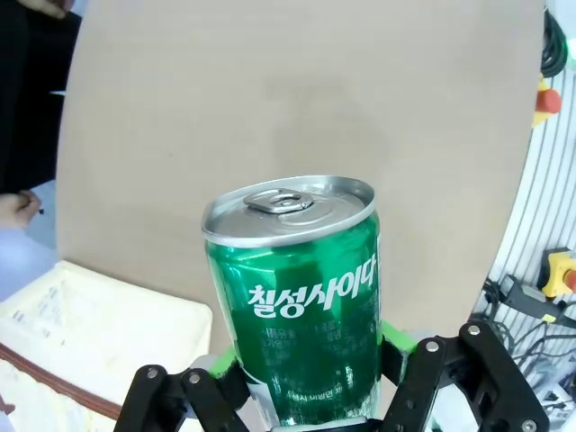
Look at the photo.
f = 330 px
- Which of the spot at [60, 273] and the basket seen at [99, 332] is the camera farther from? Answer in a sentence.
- That would be the spot at [60, 273].
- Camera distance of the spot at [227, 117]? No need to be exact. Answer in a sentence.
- The depth is 0.34 m.
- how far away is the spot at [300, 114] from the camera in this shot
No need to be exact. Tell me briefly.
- 0.34 m, roughly.
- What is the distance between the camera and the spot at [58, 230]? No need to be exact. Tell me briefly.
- Somewhere near 0.39 m.
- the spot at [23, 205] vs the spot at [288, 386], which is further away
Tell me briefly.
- the spot at [23, 205]
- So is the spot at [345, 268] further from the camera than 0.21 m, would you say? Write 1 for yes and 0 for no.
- 0
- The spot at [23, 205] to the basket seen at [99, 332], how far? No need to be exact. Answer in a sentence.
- I get 0.30 m.
